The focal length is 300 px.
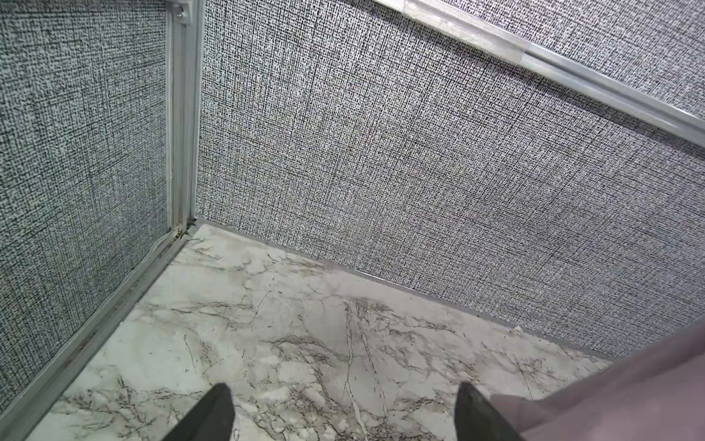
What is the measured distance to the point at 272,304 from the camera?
0.538m

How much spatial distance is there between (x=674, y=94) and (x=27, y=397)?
99.8 centimetres

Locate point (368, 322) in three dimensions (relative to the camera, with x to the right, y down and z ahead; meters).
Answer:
(0.031, 0.186, 0.585)

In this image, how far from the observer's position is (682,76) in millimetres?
486

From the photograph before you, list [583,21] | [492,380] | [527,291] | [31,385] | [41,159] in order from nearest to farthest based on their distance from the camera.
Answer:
[41,159] < [31,385] < [583,21] < [492,380] < [527,291]

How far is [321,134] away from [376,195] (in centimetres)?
16.0

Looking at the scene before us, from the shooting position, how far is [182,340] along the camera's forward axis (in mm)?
434

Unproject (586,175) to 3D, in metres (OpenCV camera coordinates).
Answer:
(0.430, -0.078, 0.578)

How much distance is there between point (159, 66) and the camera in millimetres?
463

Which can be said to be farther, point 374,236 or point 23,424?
point 374,236

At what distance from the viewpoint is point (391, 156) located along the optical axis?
58.2 cm

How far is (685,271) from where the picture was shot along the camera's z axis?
2.201 ft

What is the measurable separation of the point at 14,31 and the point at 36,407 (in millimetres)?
374

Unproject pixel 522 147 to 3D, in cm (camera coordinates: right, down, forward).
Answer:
(30.3, -12.1, 55.8)

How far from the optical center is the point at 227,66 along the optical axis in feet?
1.678

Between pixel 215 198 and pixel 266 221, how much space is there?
11.8 centimetres

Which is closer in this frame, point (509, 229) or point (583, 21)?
point (583, 21)

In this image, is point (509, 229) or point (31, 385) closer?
point (31, 385)

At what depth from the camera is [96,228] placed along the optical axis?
423mm

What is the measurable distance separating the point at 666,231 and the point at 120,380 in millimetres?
971

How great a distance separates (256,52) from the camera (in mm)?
498

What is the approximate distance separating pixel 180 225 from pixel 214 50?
34.4cm

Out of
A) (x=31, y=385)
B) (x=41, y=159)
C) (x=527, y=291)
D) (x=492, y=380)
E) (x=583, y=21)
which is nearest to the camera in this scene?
(x=41, y=159)
